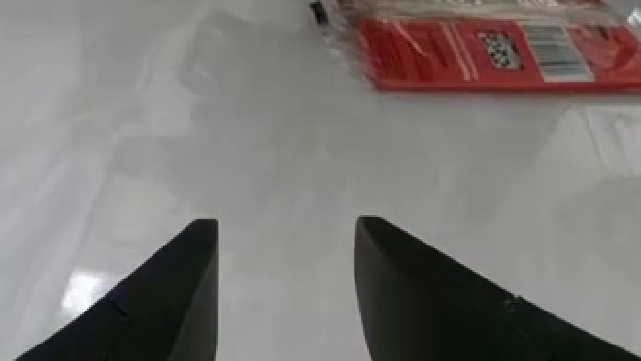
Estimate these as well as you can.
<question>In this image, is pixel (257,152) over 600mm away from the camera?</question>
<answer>Nope</answer>
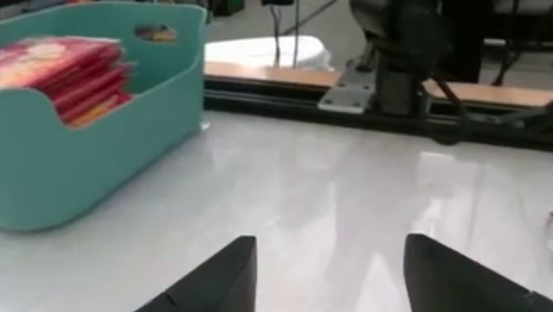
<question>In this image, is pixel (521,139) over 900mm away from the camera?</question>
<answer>Nope</answer>
